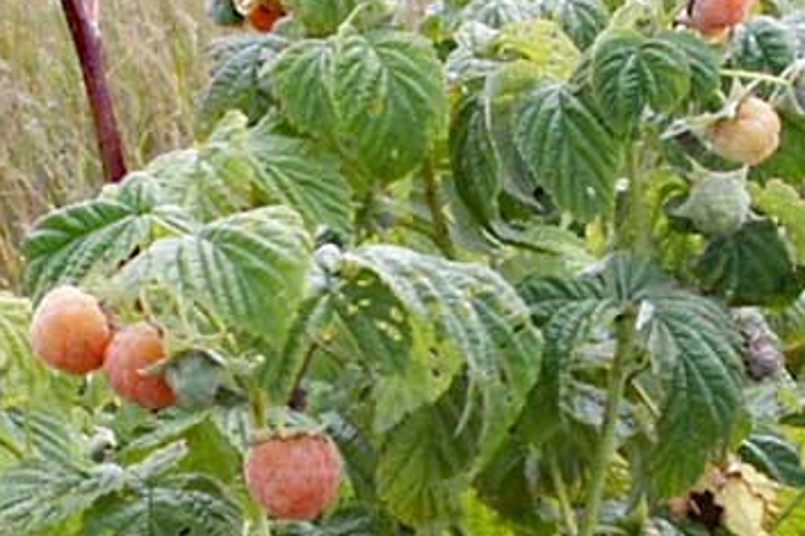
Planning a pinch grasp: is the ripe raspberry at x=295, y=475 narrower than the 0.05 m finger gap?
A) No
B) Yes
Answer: B
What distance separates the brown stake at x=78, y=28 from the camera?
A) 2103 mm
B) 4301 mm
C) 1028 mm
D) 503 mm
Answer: C
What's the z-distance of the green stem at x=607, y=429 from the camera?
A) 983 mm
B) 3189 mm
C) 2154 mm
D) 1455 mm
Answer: A
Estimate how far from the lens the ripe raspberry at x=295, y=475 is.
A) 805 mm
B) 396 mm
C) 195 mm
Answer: A
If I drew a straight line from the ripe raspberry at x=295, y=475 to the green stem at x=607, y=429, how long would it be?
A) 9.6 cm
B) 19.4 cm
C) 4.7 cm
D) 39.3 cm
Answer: B
